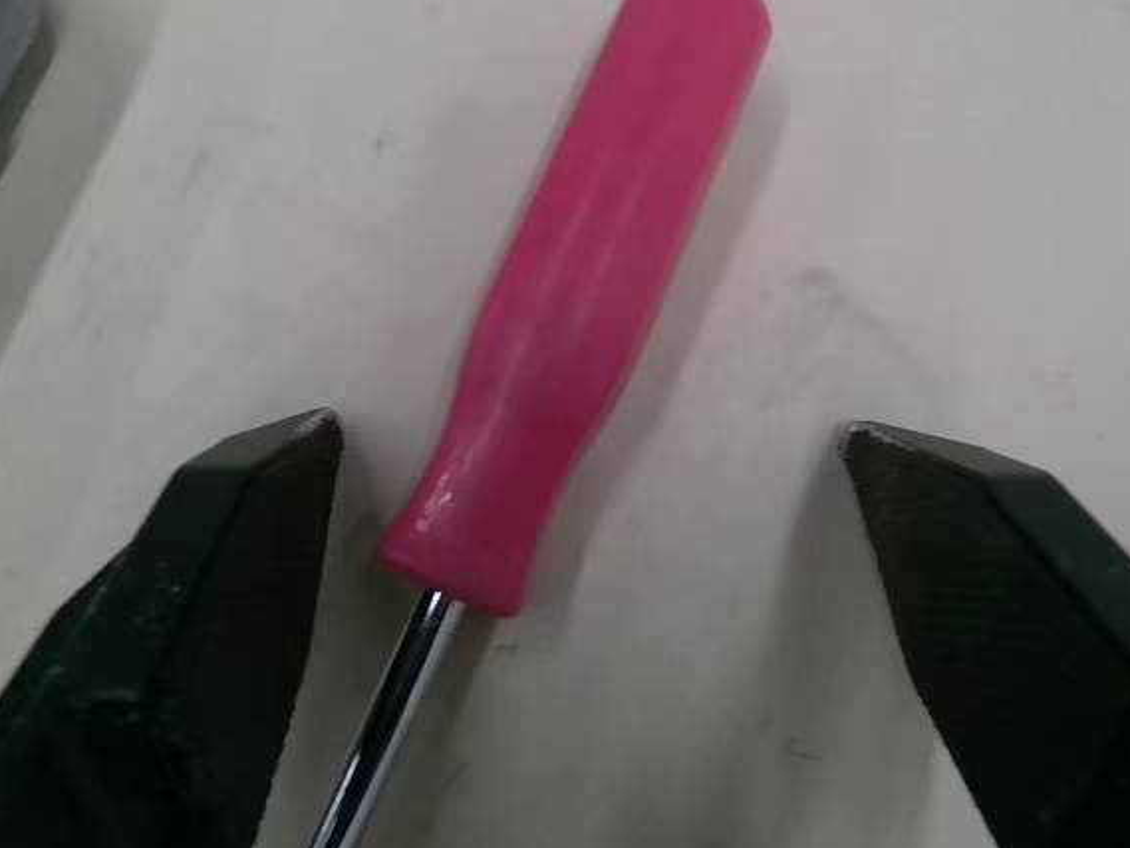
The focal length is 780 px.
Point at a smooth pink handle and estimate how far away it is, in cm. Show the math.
Location: (578, 290)
Opposite edges: (512, 246), (654, 312)
Size in the image = sqrt((654 - 512)^2 + (312 - 246)^2) = 157 px
True size ≈ 1.9 cm
Depth = focal length * true size / size in the image = 780 * 1.9 / 157 = 9.4 cm
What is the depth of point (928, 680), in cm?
8.2
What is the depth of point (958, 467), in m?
0.076
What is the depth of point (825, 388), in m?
0.102
